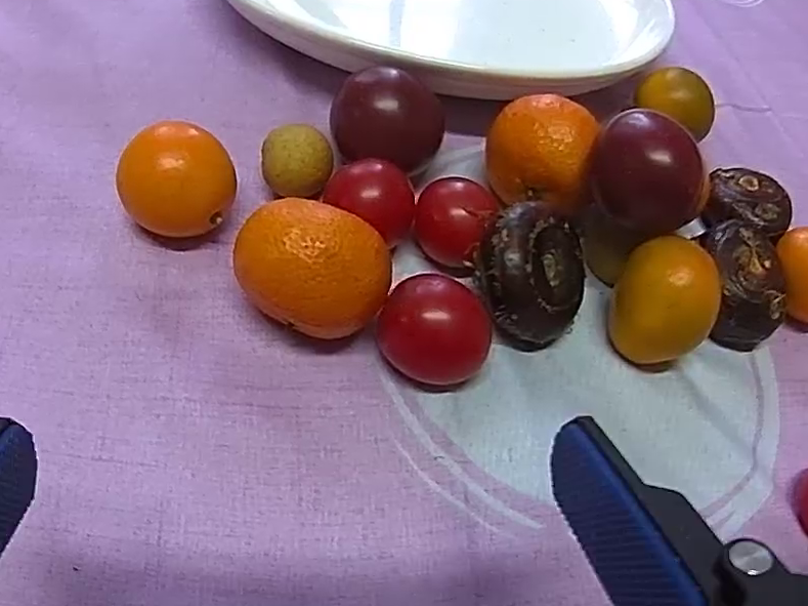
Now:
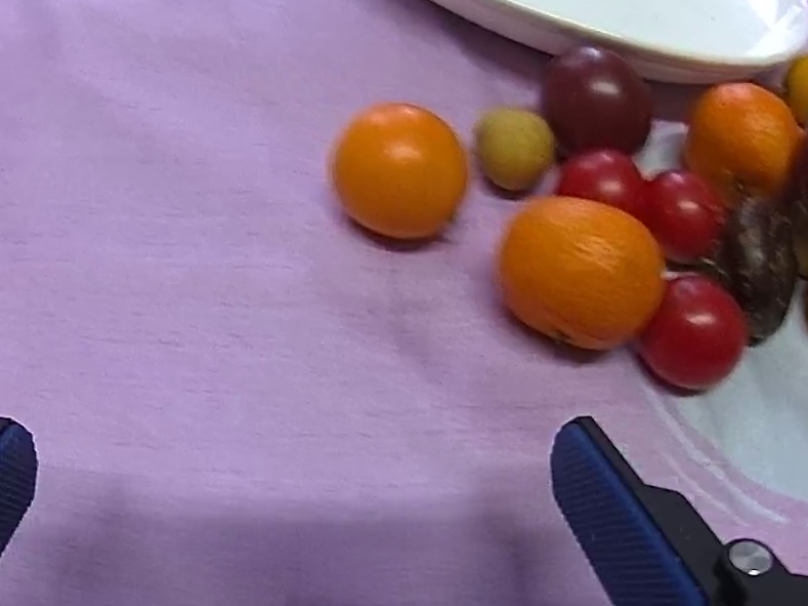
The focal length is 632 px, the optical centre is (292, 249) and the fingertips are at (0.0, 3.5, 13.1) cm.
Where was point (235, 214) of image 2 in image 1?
[51, 216]
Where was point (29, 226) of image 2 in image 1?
out of view
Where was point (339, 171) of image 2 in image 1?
[119, 179]
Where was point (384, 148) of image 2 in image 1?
[155, 159]
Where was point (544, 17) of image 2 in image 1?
[347, 42]
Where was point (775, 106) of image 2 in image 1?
[573, 113]
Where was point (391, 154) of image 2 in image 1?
[159, 164]
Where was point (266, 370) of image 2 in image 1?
[45, 339]
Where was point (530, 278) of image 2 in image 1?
[246, 268]
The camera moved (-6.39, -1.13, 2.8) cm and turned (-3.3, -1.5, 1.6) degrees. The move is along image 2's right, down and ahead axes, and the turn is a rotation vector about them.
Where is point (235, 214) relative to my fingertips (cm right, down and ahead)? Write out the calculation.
Match in image 1: (51, 216)
Lens distortion: too large to triangulate
Depth by eye: about 18.6 cm
Right of the camera = (x - centre x) * depth / focal length = (235 - 292) * 18.6 / 632 = -1.7 cm
Down from the camera = (y - centre y) * depth / focal length = (214 - 249) * 18.6 / 632 = -1.0 cm
From the fingertips = (right, down, depth) - fingertips = (-1.7, -1.0, 18.6) - (0.0, 3.5, 13.1) = (-1.7, -4.5, 5.5) cm
Between the fingers? no
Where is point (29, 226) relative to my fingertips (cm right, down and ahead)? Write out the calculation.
Match in image 1: out of view, so can't triangulate
Depth by eye: about 18.4 cm
Right of the camera: about -8.2 cm
Down from the camera: about -0.7 cm
From the fingertips = (right, down, depth) - fingertips = (-8.2, -0.7, 18.4) - (0.0, 3.5, 13.1) = (-8.2, -4.2, 5.3) cm
Between the fingers? no
